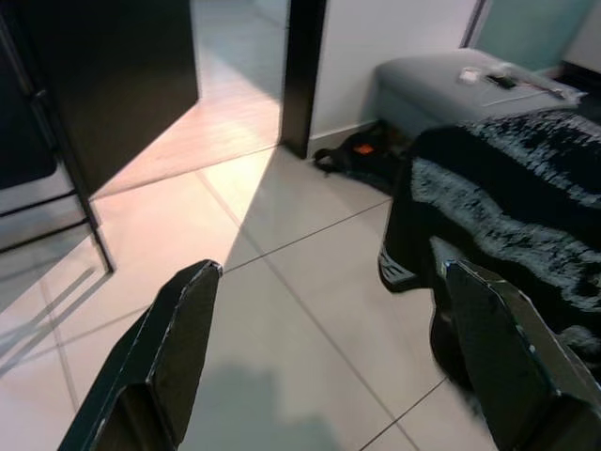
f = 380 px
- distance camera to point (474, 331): 90 mm
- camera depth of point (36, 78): 748 mm
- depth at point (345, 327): 909 mm
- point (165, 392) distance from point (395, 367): 877 mm
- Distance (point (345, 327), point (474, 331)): 855 mm
